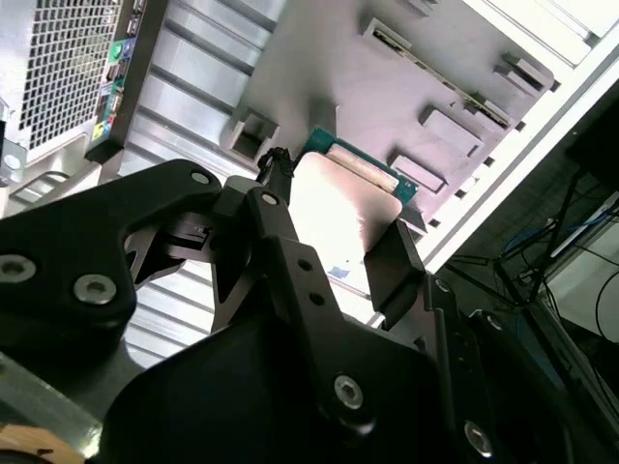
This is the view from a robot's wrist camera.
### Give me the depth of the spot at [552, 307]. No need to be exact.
1.09 m

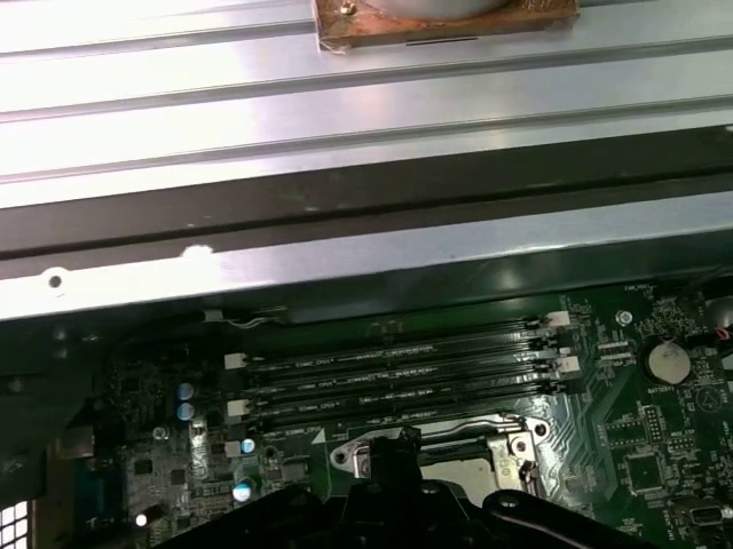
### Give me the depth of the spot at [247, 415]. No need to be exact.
0.21 m

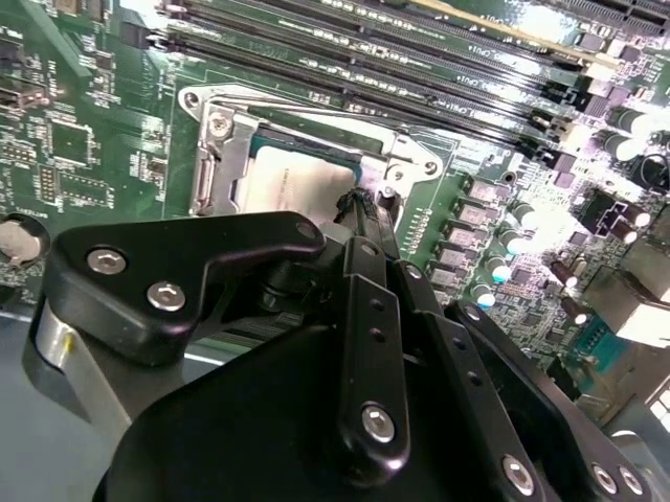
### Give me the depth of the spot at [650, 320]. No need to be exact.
0.16 m

